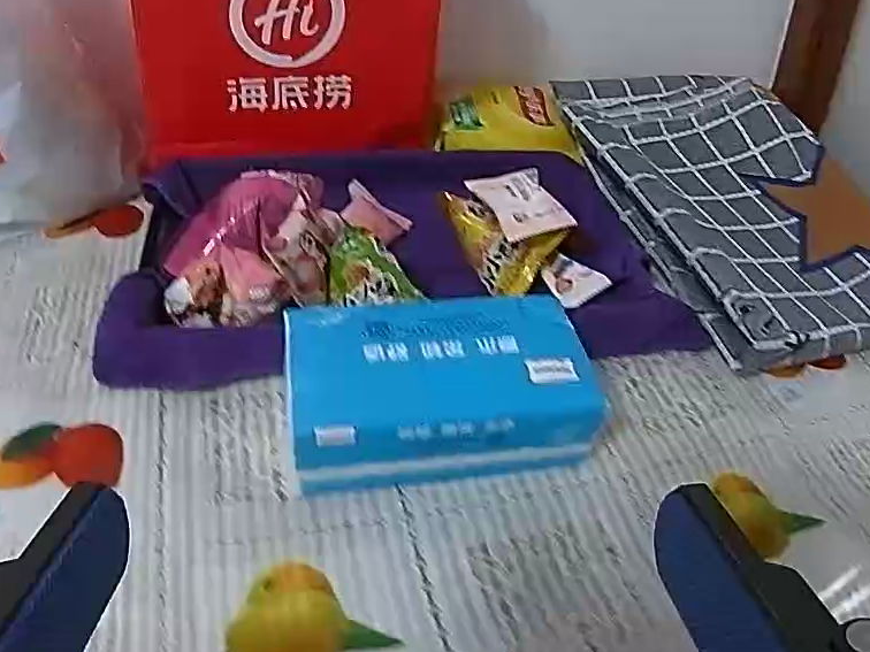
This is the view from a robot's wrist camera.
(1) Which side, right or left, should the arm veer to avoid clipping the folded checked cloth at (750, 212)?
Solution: left
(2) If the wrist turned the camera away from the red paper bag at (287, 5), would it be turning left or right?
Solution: right
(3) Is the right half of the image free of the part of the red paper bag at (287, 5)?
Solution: yes
